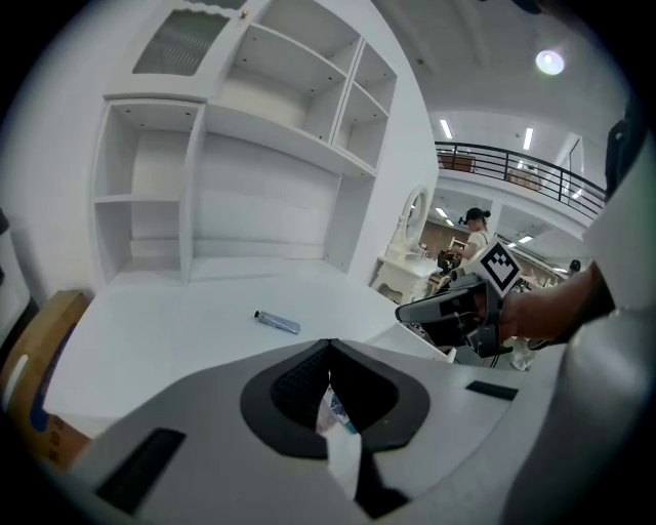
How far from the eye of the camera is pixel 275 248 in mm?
753

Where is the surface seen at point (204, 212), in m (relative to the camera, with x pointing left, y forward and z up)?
(0.492, 0.512, 0.205)

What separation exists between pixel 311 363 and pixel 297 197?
77.4 cm

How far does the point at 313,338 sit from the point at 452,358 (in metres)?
0.47

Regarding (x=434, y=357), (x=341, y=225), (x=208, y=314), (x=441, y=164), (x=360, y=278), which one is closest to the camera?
(x=208, y=314)

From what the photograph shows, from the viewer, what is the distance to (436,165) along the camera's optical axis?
5.241ft

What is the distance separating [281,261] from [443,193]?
4.76m

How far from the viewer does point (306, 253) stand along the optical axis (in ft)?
2.89

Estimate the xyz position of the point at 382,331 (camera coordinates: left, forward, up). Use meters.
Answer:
(-0.170, 0.435, -0.207)

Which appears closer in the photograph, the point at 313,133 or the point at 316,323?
the point at 316,323

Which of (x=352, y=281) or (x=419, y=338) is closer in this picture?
(x=419, y=338)

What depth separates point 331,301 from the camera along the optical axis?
1.706ft

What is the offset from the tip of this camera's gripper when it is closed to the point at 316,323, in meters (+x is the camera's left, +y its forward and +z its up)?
(0.037, 0.289, -0.107)

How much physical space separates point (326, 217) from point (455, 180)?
13.605 ft

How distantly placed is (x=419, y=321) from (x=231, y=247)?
71.3cm

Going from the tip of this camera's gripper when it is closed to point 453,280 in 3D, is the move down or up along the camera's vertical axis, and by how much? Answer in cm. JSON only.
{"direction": "up", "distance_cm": 2.5}

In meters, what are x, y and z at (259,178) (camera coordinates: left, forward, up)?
(0.291, 0.593, 0.368)

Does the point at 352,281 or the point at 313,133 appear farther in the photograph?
the point at 352,281

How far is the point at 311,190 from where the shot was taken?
29.93 inches

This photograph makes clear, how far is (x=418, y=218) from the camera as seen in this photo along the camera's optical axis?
180.2 centimetres

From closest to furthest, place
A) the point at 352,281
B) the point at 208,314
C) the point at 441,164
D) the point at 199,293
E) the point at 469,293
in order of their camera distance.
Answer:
the point at 469,293 → the point at 208,314 → the point at 199,293 → the point at 352,281 → the point at 441,164

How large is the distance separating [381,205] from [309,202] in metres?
0.69

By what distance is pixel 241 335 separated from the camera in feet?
0.96

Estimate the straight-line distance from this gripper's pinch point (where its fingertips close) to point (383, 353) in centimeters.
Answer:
3.8

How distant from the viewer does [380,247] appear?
56.51 inches

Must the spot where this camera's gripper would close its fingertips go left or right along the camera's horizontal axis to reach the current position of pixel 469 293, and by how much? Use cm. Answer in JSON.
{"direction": "right", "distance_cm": 18.3}

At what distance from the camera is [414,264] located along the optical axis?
154.3 centimetres
